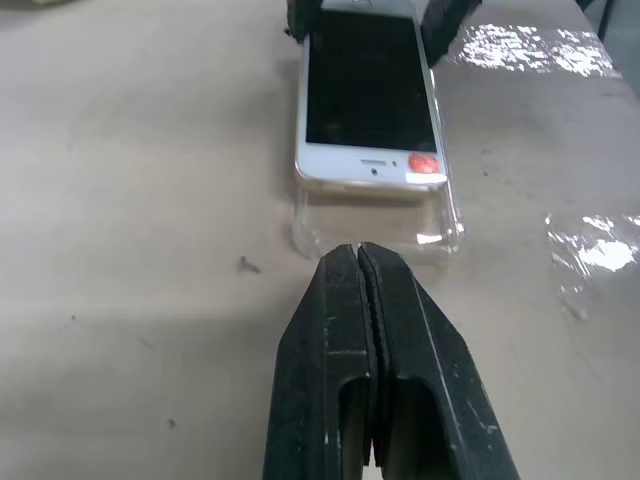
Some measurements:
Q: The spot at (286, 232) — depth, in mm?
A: 143
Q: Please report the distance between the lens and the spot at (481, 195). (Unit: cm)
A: 15.6
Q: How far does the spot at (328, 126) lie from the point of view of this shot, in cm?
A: 15.2
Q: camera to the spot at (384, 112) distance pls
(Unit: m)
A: 0.156
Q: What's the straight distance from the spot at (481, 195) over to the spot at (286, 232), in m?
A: 0.078
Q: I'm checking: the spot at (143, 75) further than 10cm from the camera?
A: yes
